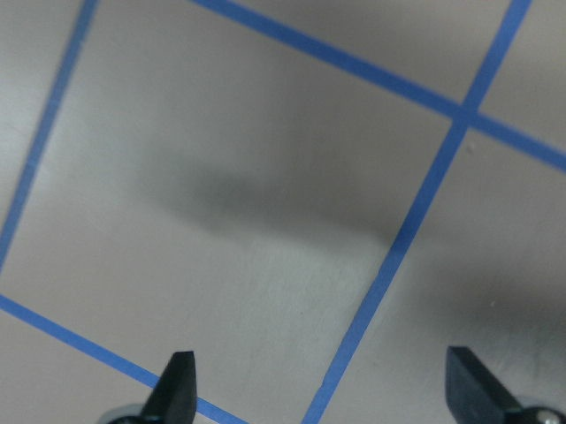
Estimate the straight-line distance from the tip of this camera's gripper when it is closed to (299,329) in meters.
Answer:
0.09

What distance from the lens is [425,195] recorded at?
9.14 inches

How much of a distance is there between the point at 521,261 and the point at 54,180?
28.1 cm

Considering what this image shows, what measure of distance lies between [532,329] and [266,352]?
0.15 metres

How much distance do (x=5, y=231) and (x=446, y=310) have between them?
275 mm

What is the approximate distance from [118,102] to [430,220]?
0.641 feet

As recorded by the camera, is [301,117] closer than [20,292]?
Yes

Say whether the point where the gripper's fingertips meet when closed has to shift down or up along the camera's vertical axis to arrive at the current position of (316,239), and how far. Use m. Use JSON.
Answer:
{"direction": "up", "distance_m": 0.042}

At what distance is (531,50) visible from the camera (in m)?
0.22

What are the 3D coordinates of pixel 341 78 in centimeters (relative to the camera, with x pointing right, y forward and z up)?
(3.2, 23.1, 7.6)

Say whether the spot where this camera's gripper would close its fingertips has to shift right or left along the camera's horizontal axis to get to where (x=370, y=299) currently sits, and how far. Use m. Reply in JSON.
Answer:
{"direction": "right", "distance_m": 0.038}

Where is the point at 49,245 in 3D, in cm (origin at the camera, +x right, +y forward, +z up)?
(-14.9, 25.8, -2.0)

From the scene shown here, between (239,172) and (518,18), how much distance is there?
0.571 feet

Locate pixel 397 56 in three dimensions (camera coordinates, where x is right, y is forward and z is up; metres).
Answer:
(0.062, 0.227, 0.087)

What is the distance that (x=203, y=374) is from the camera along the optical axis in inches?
10.05

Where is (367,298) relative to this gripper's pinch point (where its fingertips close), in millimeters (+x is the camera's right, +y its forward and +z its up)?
(36, 81, 8)

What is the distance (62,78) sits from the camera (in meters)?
0.25

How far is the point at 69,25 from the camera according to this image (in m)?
0.24

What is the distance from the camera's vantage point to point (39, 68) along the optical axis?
9.78 inches

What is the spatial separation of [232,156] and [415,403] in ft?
0.60

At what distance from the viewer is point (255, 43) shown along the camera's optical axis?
0.23 metres

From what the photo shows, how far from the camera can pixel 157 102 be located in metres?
0.24

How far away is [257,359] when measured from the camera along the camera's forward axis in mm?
251

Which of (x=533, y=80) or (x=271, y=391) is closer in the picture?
(x=533, y=80)

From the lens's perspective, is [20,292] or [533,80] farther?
[20,292]
